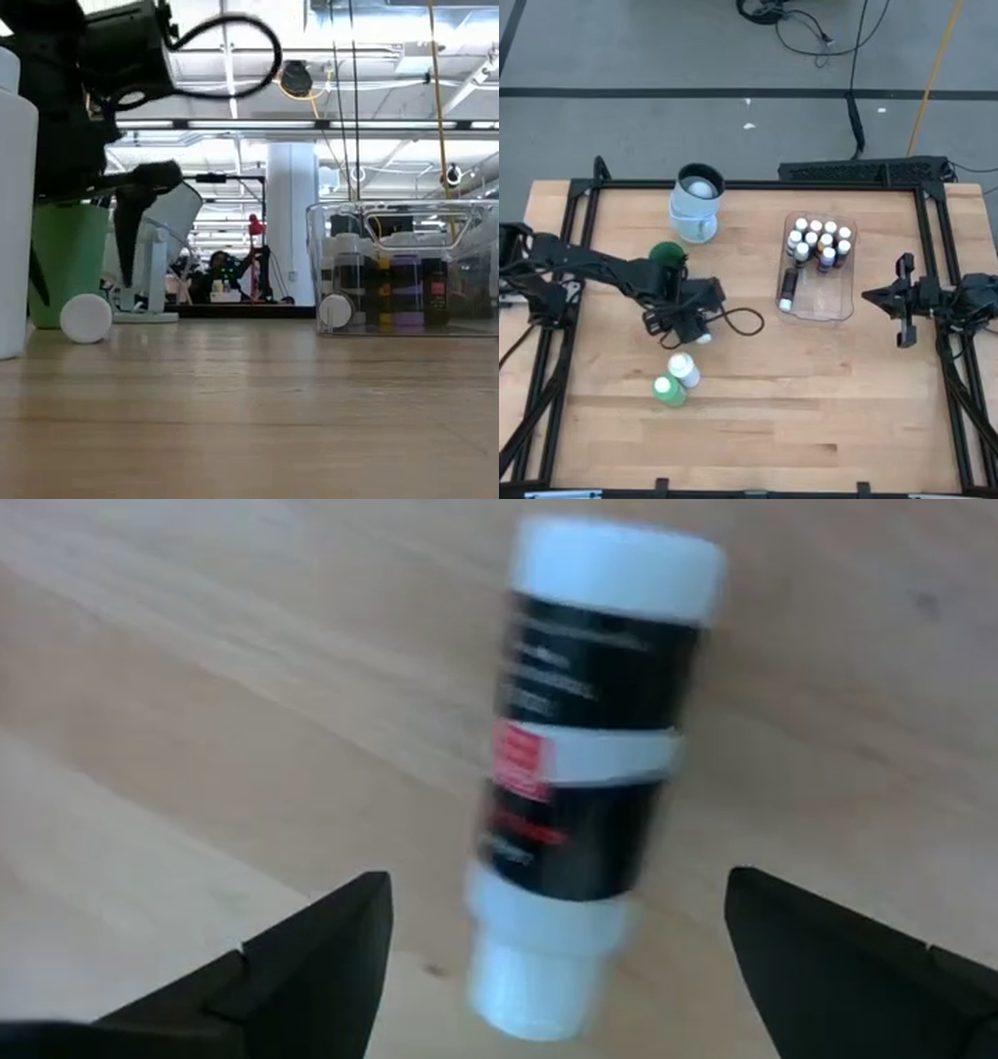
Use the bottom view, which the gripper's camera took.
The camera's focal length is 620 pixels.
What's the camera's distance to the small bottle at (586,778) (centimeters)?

The camera is 9.8 cm from the small bottle at (586,778).

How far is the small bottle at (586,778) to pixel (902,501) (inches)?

My estimate is 2.9 in.

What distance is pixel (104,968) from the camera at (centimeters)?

Depth: 19.4 cm.

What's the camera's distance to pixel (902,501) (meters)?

0.105 m from the camera.

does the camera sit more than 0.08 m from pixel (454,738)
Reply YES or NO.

YES

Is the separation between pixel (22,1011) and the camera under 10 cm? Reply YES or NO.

NO

